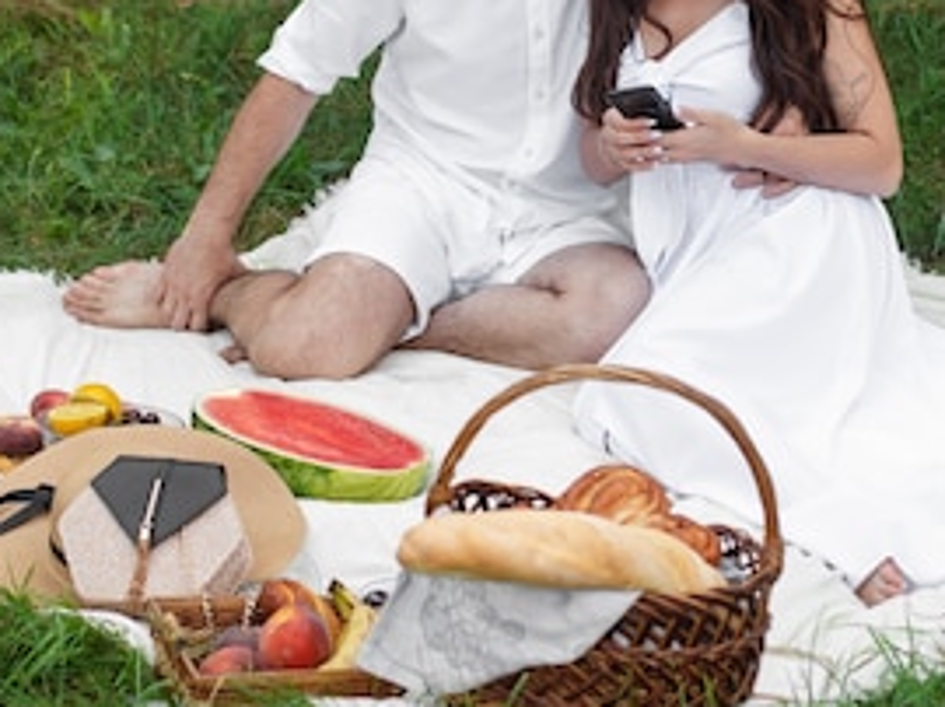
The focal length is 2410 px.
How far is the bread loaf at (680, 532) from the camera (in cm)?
387.7
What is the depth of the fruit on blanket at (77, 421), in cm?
462.1
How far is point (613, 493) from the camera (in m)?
4.020
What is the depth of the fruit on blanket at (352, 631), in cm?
389.0
